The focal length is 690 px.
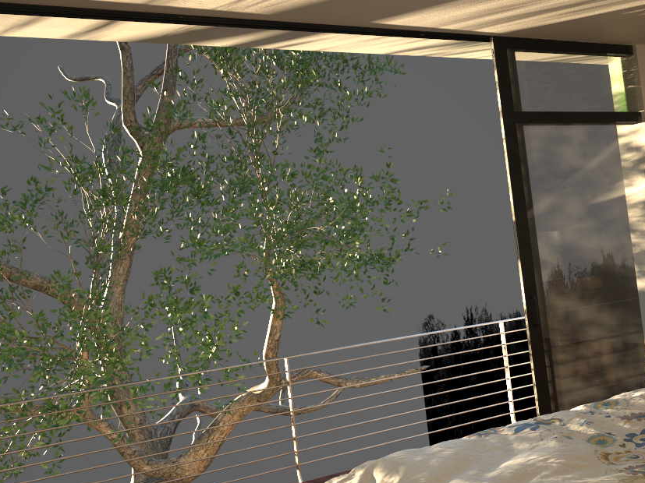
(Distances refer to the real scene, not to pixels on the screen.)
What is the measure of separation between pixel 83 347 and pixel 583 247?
4.80 m

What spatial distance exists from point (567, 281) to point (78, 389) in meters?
4.92

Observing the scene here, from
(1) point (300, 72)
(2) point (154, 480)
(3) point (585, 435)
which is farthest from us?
(2) point (154, 480)

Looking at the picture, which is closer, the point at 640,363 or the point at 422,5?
the point at 422,5

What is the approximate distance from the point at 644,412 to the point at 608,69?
2421 mm

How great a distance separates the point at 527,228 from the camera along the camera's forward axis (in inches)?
149

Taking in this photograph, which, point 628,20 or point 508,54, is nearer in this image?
point 628,20

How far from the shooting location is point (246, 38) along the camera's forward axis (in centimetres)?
380

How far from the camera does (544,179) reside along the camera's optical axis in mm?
3876

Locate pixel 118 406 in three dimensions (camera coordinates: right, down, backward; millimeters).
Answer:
(-3322, 2708, -11659)

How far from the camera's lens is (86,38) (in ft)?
12.3

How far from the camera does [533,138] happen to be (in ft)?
12.7

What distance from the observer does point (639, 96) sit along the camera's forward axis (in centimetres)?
420

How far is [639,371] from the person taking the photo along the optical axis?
4015 mm

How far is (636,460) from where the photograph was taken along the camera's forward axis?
2.00 meters

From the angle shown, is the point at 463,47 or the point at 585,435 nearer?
the point at 585,435

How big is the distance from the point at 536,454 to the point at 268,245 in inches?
176

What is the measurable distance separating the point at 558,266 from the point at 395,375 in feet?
26.8

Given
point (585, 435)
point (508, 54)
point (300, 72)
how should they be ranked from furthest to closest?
point (300, 72) → point (508, 54) → point (585, 435)

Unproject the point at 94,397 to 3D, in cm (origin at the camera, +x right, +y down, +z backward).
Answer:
(-213, 147, -671)

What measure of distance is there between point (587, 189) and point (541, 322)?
34.2 inches

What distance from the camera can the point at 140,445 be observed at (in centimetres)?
1156

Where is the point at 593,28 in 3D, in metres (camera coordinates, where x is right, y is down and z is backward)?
(1.49, -1.18, -3.68)
